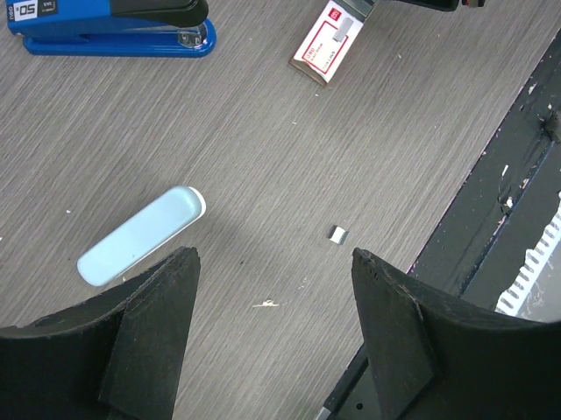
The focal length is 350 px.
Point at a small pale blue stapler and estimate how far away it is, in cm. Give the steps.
Pixel: (141, 237)
Edges: (82, 277), (199, 193)
Apparent span = sqrt((199 - 82)^2 + (277 - 193)^2) = 144 px
Actual span ≈ 10.7 cm
Distance = focal length * actual span / apparent span = 350 * 10.7 / 144 = 26.0 cm
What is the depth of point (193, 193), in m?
0.253
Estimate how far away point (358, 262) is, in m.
0.138
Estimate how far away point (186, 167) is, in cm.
30.1
